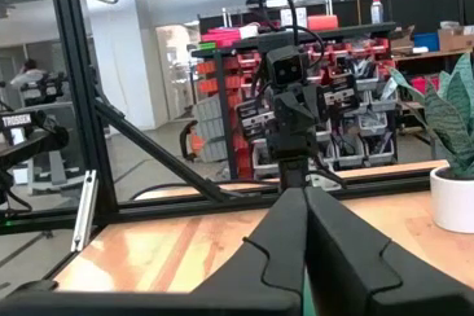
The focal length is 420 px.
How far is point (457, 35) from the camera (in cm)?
352.6
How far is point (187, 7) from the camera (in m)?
4.941
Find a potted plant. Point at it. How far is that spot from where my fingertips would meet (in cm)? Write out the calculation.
Where the fingertips would meet: pixel (301, 203), depth ~ 10.9 cm
Potted plant: pixel (459, 123), depth ~ 55.2 cm
Forward = object depth - fingertip depth = 55.2 - 10.9 = 44.3 cm
Right of the fingertips ~ 25.1 cm
Down from the fingertips ~ -2.9 cm
Distance = sqrt(forward**2 + right**2 + down**2) = sqrt(44.3**2 + 25.1**2 + (-2.9)**2) = 51.0 cm
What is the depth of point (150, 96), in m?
4.988
